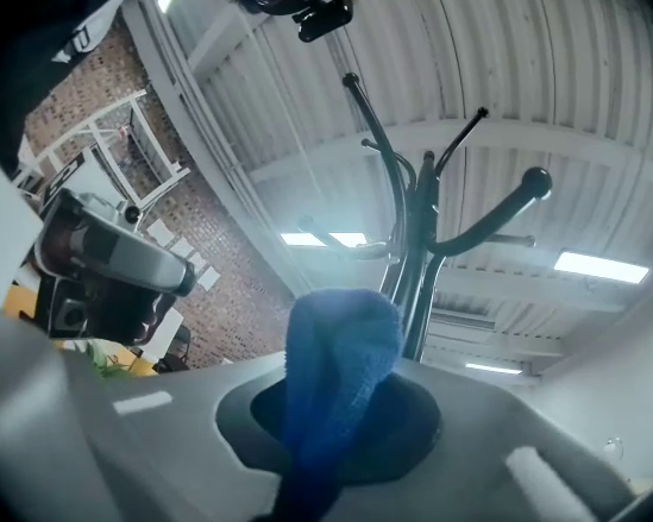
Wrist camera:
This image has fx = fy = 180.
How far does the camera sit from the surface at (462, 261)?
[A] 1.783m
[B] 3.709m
A
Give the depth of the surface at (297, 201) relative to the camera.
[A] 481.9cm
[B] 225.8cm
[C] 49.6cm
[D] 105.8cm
B
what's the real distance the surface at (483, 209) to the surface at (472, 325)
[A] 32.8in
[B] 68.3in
B
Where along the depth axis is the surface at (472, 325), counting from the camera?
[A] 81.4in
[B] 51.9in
A
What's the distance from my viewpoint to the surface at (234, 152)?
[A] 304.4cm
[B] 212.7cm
B
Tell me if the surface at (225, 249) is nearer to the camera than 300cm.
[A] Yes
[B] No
A
